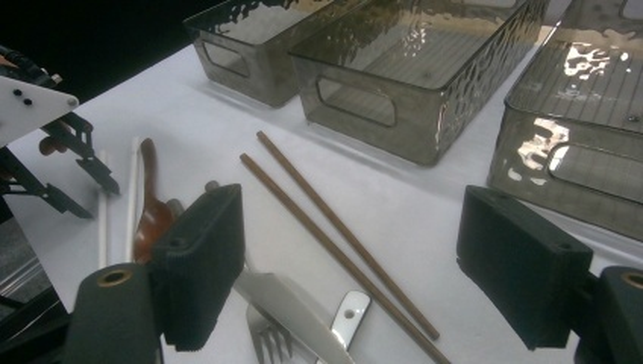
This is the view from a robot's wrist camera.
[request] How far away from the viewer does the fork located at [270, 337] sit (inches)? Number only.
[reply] 8.0
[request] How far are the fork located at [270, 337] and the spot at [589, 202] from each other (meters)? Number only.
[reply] 0.218
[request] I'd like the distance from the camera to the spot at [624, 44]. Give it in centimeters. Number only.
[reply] 34.5
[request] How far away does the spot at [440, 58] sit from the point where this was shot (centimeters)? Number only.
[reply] 39.1
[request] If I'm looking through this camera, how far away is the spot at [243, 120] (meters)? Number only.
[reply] 0.377
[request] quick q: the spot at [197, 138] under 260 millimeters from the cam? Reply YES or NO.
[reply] NO
